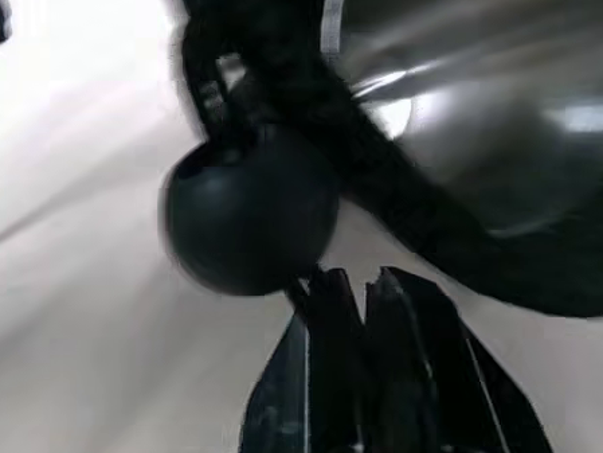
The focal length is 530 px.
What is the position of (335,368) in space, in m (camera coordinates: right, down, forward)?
(0.004, 0.018, 0.068)

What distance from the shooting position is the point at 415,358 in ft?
0.222

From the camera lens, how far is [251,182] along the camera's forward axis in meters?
0.075

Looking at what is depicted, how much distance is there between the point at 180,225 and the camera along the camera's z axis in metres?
0.080

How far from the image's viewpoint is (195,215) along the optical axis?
7.8 centimetres

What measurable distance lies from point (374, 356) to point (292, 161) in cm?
3.0

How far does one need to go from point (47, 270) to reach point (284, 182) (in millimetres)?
149

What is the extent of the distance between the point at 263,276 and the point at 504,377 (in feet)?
0.118

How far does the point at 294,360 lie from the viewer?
69 millimetres

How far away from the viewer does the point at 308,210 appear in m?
0.079

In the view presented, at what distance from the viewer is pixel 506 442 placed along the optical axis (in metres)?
0.060

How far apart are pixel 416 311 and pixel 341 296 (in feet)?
0.035

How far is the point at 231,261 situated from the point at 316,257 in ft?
0.042

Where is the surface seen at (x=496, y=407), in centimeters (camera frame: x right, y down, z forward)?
(2.4, 2.2, 6.4)

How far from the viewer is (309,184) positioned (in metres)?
0.080

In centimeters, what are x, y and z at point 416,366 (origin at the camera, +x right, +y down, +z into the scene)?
(1.5, 1.8, 6.7)

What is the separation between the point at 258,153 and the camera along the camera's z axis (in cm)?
7.6
